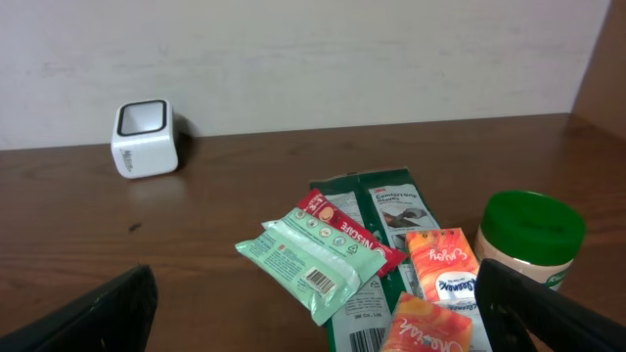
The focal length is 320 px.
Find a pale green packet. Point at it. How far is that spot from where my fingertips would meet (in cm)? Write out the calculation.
Where the fingertips would meet: at (309, 291), depth ≈ 9.5 cm
Pale green packet: at (316, 260), depth ≈ 29.3 cm
Forward = object depth - fingertip depth = 29.3 - 9.5 = 19.8 cm
Right of the fingertips ≈ 0.6 cm
Down from the fingertips ≈ 4.4 cm
Distance = √(forward² + right² + down²) = √(19.8² + 0.6² + 4.4²) = 20.3 cm
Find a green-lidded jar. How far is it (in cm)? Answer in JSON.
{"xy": [531, 230], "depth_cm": 24.0}
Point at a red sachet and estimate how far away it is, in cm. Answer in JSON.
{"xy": [314, 204], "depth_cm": 38.2}
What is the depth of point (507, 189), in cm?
42.1
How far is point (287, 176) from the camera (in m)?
0.475
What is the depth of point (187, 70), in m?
0.558
